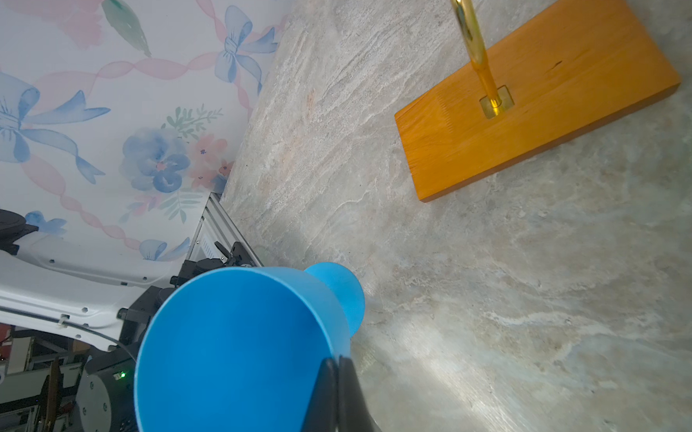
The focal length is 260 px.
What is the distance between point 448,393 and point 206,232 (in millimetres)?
657

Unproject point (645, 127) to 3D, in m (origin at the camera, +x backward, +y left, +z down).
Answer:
(-0.229, -0.246, -0.067)

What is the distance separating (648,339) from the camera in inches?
8.25

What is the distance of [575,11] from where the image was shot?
254 mm

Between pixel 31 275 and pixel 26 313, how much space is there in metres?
0.040

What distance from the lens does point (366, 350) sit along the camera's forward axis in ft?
1.162

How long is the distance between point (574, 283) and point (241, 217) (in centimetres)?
58.1

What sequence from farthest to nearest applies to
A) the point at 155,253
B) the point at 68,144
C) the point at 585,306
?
the point at 155,253 → the point at 68,144 → the point at 585,306

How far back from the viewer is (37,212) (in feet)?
1.656

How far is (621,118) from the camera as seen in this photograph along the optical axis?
238 millimetres

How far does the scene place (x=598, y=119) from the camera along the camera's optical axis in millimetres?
233

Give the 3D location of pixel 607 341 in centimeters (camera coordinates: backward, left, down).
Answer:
(-22.2, -21.4, 9.7)

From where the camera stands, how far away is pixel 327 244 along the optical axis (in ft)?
1.399

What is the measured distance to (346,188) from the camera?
42.1 cm

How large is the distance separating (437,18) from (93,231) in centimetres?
78.6

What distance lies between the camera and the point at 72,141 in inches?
19.37

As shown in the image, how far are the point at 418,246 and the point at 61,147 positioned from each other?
26.48 inches

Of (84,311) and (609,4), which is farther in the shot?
(84,311)

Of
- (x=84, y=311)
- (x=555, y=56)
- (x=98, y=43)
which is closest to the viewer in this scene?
(x=555, y=56)

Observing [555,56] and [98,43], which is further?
[98,43]

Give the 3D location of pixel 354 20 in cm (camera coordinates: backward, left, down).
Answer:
(-46.4, -1.3, -31.6)

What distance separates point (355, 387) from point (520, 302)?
0.251 metres

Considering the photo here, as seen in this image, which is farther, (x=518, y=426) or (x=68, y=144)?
(x=68, y=144)
